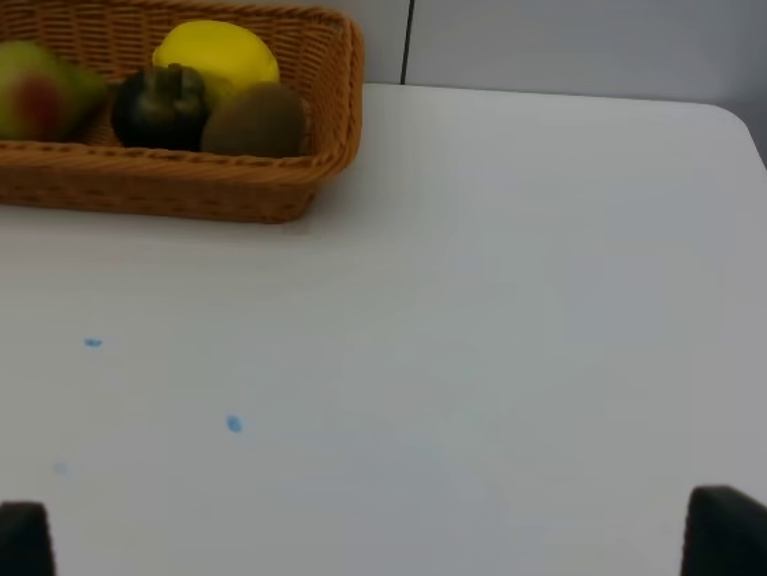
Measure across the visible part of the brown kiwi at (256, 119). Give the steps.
Real size ≈ 6.8 cm
Endpoints: (210, 117), (305, 122)
Size in the image = √((305 - 210)² + (122 - 117)²) = 95 px
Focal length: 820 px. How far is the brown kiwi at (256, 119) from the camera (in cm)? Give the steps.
Distance = focal length × real size / size in the image = 820 × 6.8 / 95 = 58.7 cm
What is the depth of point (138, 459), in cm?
45.2
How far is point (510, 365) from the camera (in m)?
0.51
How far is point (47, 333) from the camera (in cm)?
51.2
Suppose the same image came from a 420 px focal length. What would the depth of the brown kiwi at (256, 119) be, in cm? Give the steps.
Distance = focal length × real size / size in the image = 420 × 6.8 / 95 = 30.1 cm
